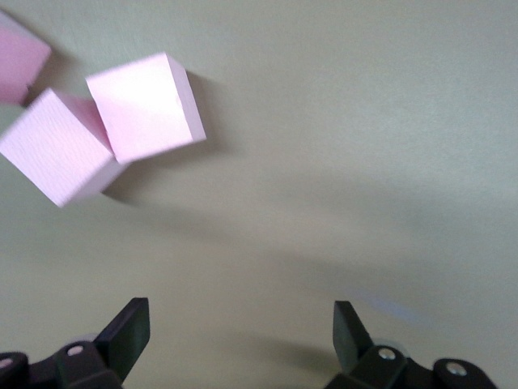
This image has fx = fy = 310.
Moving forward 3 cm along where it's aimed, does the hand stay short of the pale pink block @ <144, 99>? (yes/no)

Yes.

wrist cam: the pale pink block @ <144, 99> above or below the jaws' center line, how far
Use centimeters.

Looks like 13 cm up.

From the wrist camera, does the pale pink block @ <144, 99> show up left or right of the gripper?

Confirmed: left.

